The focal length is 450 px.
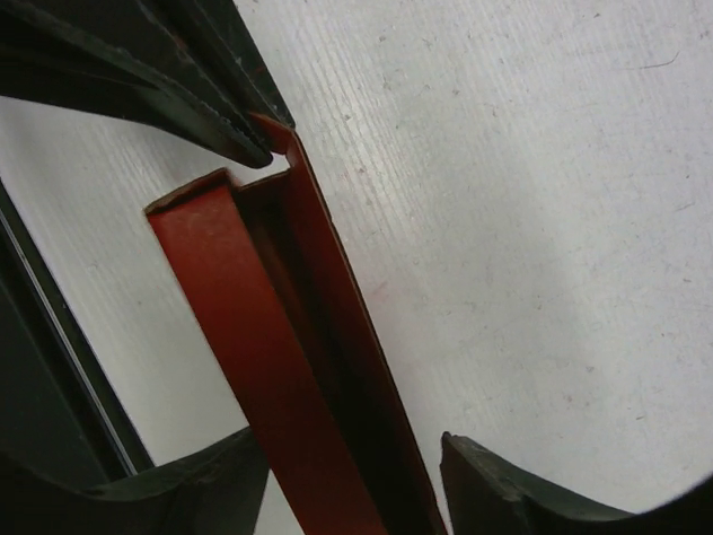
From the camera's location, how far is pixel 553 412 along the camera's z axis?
208 millimetres

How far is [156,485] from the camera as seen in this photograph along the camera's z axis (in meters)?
0.076

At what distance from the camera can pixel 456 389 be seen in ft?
0.663

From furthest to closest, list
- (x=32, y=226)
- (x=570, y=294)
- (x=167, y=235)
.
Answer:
(x=570, y=294), (x=32, y=226), (x=167, y=235)

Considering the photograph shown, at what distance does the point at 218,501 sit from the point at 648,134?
0.225 meters

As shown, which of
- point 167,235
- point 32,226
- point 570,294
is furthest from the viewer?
point 570,294

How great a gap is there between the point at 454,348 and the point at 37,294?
0.588 ft

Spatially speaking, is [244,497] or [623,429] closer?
[244,497]

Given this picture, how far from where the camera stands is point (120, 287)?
185 millimetres

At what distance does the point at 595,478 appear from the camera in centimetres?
21.2

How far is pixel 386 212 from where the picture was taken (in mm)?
193

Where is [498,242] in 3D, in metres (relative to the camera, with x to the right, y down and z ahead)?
(0.063, -0.011, 0.199)

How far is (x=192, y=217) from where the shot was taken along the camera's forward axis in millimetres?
88

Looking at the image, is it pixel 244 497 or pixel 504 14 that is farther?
pixel 504 14

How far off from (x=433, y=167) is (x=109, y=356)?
160 mm

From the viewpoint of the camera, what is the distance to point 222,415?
0.193 metres

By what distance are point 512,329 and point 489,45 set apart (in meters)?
0.126

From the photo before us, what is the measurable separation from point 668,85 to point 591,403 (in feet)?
0.496

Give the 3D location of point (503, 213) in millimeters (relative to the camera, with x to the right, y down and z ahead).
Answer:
(66, -24, 198)

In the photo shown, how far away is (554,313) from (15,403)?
0.780ft

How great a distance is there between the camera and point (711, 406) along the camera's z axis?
0.707 feet

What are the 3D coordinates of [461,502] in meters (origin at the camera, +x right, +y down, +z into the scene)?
(0.025, 0.057, 0.107)

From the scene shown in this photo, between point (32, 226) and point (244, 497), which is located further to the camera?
point (32, 226)
